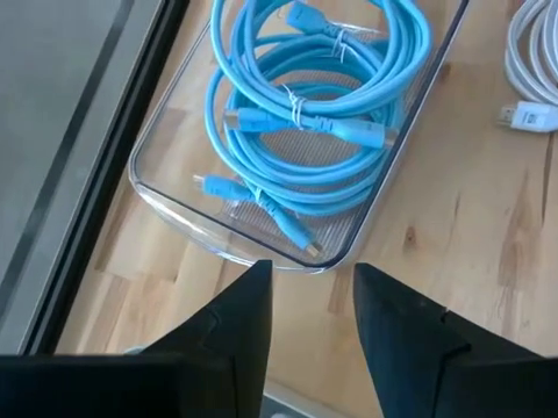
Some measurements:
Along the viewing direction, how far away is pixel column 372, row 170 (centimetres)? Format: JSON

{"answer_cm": 25.7}

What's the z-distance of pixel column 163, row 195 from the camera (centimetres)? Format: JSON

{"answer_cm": 35.3}

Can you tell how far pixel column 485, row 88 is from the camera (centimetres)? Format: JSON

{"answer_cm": 30.0}

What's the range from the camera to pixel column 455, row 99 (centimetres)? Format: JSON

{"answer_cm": 30.4}

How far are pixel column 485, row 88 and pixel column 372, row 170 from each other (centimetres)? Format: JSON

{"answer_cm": 13.0}

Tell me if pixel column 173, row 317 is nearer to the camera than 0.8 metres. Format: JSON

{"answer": true}

